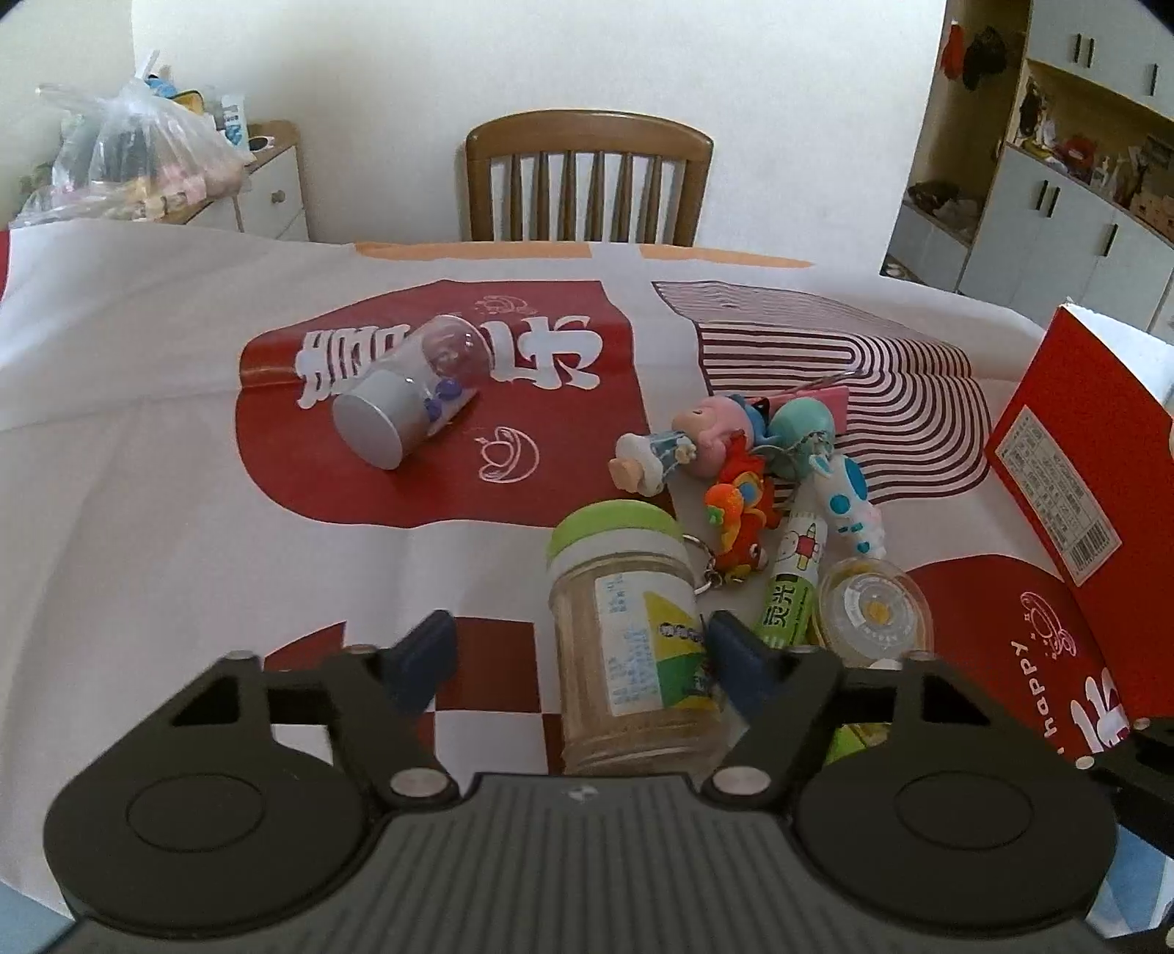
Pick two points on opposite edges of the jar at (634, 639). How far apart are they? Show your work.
Real span ≈ 3.9 cm
Opposite edges: (558, 646), (702, 633)
Span in the image = √((702 - 558)² + (646 - 633)²) = 145 px
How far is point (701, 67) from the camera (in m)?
0.758
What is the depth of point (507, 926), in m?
0.038
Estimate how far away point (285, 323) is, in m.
0.297
